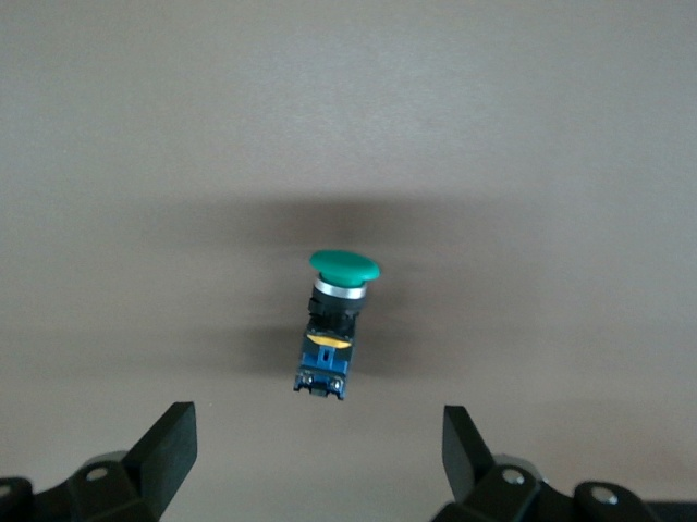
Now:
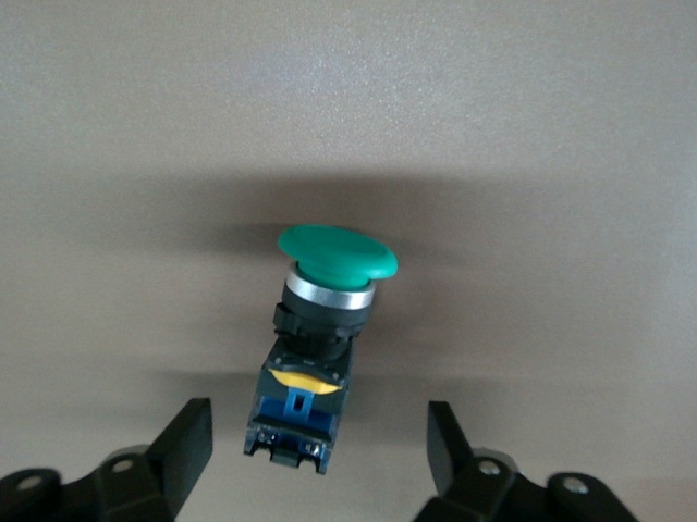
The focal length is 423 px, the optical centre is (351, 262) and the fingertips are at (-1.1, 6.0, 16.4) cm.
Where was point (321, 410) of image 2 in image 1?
[339, 359]
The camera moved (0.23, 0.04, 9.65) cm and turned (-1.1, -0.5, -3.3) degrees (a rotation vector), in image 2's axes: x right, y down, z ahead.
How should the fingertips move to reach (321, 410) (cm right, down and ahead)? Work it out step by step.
Same point in image 1: (339, 359)
Lens distortion: small
Corrected for the turn = (339, 359) rotated by (1.1, 0.5, 3.3) degrees = (337, 350)
Parallax in y = 350 - 410 = -60 px
Pixels from centre = 350 - 262 = 88 px
Depth = (focal length * move down - pixels from centre * move ahead) / parallax = (423 * 0.04 - 88 * 9.65) / (-60) = (16.92 - 849.2) / (-60) = -832.28 / (-60) = 13.9 cm
Right of the camera = (x - centre x) * depth / focal length = (321 - 351) * 13.9 / 423 = -1.0 cm
Down from the camera = (y - centre y) * depth / focal length = (410 - 262) * 13.9 / 423 = 4.9 cm
From the fingertips = (right, down, depth) - fingertips = (-1.0, 4.9, 13.9) - (-1.1, 6.0, 16.4) = (0.1, -1.1, -2.5) cm
If I closed now, would that point be between the fingertips? maybe
